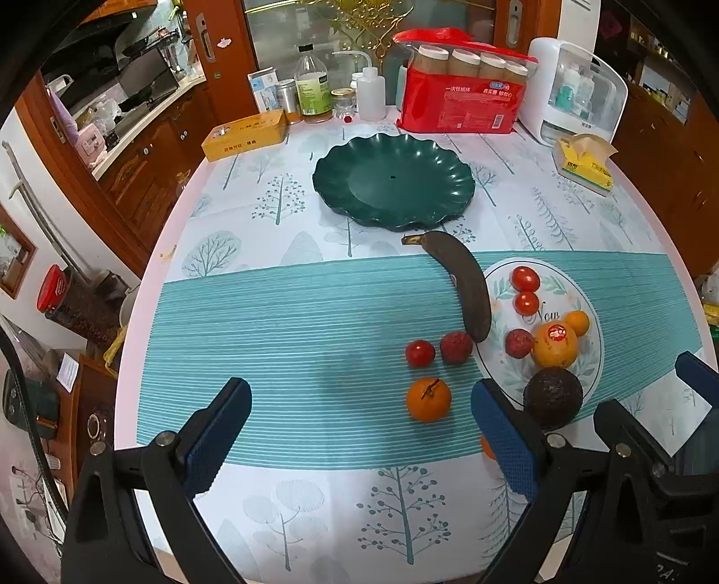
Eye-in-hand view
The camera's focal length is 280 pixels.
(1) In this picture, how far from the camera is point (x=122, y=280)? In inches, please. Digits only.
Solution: 40.2
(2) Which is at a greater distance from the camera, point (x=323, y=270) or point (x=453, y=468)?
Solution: point (x=323, y=270)
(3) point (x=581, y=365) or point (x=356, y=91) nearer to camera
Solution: point (x=581, y=365)
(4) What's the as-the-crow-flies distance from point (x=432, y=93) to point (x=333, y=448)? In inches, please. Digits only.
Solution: 22.3
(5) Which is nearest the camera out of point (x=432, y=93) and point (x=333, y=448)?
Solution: point (x=333, y=448)
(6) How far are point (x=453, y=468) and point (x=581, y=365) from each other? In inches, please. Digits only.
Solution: 7.7
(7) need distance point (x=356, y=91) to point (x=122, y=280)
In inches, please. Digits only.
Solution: 53.2
